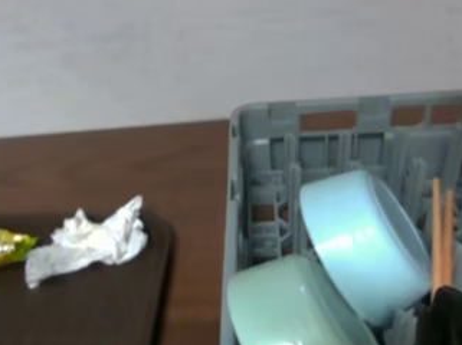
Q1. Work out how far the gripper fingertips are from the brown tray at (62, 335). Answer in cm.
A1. 35.1

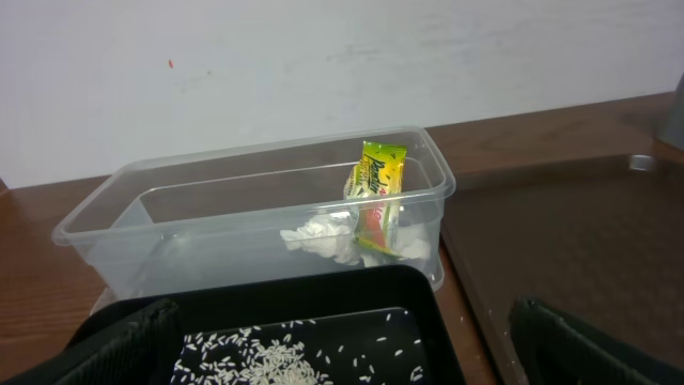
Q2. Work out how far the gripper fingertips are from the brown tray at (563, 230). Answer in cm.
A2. 33.9

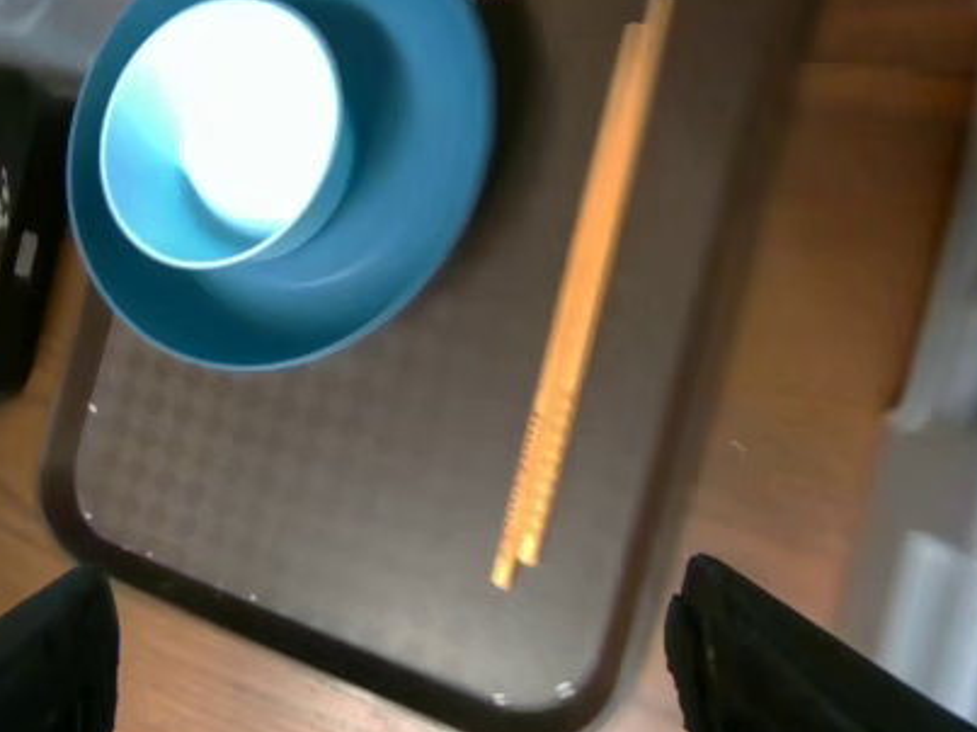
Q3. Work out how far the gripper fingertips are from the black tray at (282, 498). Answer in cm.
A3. 27.9

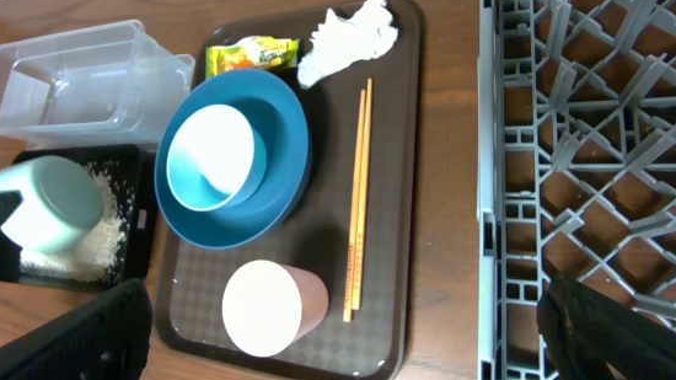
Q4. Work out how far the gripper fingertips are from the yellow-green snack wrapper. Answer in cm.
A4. 44.6

